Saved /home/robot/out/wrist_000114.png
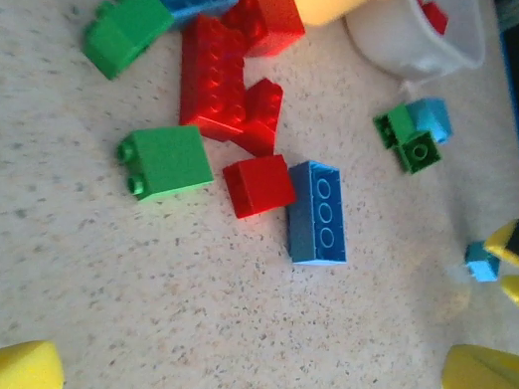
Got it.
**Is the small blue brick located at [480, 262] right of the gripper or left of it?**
Easy: right.

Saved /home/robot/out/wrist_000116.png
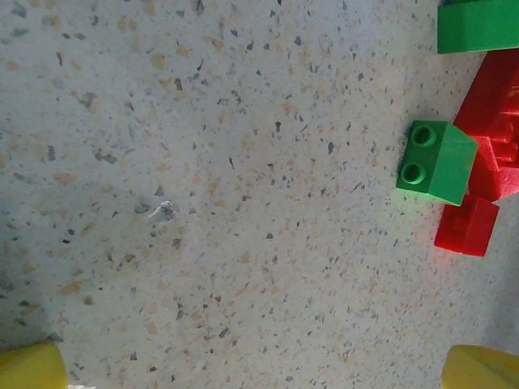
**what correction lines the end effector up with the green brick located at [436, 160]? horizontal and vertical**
7.8 centimeters right and 2.2 centimeters up should do it.

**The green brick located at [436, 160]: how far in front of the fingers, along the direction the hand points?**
Roughly 9.0 centimeters.

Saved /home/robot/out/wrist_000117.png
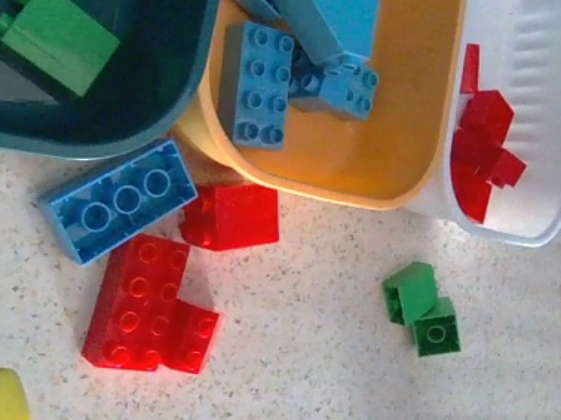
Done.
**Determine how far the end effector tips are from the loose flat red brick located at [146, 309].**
19.5 centimeters in a straight line.

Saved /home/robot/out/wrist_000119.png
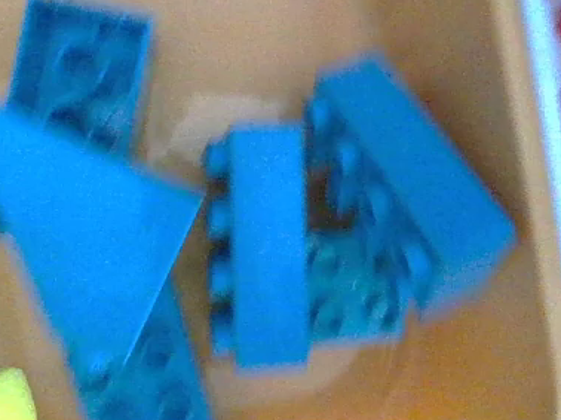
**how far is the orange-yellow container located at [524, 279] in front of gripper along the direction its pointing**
Looks like 4.4 centimeters.

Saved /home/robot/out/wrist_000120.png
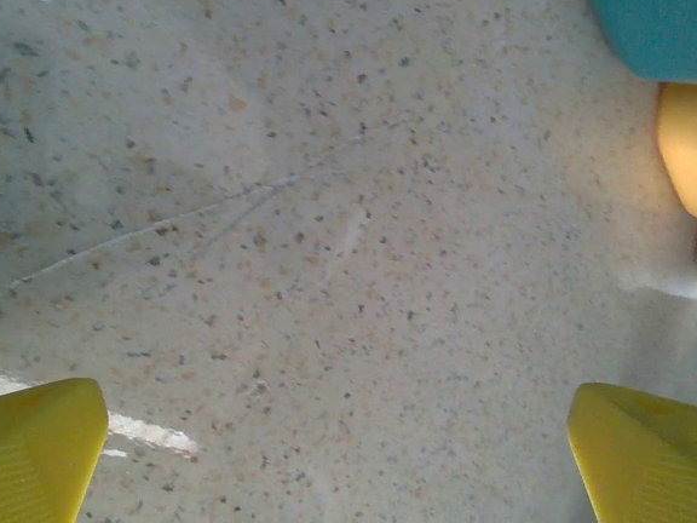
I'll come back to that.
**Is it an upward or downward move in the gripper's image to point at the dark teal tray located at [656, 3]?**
It has to go up to point at the dark teal tray located at [656, 3].

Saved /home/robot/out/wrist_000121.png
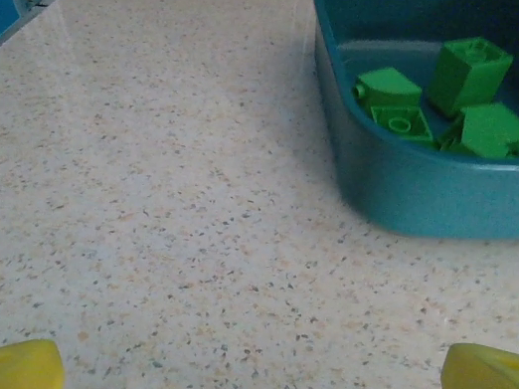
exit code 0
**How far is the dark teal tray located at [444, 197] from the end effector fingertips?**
12.4 centimeters in a straight line.

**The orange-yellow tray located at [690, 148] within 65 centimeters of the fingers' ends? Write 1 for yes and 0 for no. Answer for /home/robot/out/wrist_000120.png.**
1

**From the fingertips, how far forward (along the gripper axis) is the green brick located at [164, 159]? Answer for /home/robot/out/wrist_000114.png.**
11.3 centimeters.

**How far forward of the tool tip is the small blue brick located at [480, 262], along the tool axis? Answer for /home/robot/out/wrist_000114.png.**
28.1 centimeters.

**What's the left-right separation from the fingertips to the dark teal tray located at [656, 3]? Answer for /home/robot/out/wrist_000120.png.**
Best guess: 11.8 centimeters right.

